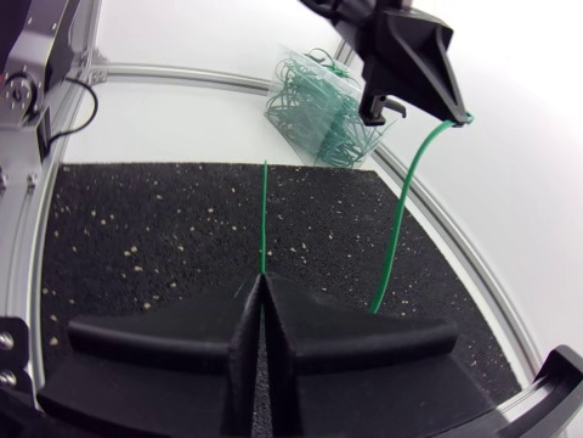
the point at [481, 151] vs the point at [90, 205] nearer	the point at [90, 205]
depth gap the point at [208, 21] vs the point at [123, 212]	257 millimeters
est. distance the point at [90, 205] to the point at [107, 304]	122 millimeters
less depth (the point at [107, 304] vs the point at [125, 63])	the point at [107, 304]
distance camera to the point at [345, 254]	360 millimeters
